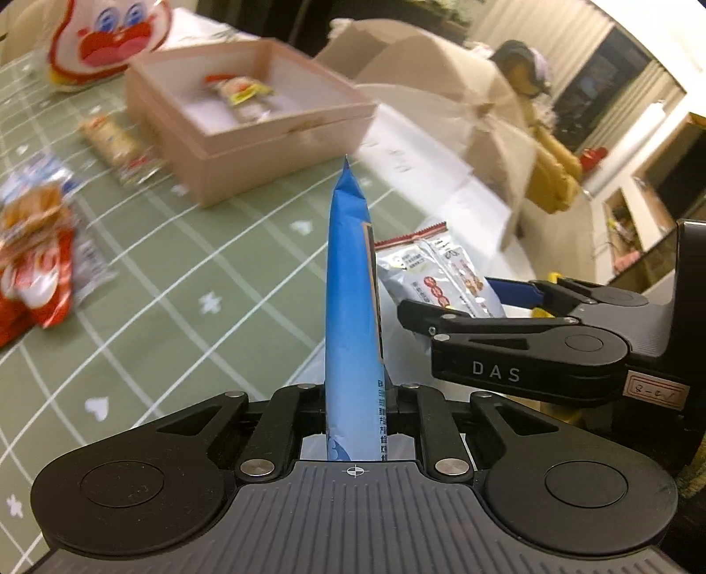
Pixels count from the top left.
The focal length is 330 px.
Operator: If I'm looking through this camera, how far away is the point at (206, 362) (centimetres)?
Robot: 18.0 centimetres
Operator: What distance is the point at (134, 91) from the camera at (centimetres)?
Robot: 23.2 centimetres
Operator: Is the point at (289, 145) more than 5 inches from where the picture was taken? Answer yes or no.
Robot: Yes
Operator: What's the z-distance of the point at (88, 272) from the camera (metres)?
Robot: 0.170 metres
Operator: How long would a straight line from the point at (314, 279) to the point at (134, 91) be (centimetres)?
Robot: 27.4 centimetres
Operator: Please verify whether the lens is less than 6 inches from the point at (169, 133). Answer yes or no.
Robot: No
